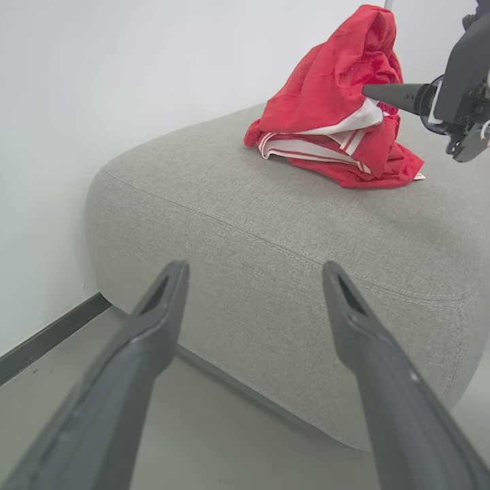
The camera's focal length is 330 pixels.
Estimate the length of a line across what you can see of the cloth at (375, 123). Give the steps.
Physical size ≈ 20.5 cm
Endpoints: (299, 63), (422, 160)
Apparent size = √((422 − 299)² + (160 − 63)²) = 157 px
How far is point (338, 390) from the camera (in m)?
0.37
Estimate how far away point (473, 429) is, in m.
0.56
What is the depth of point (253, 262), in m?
0.37
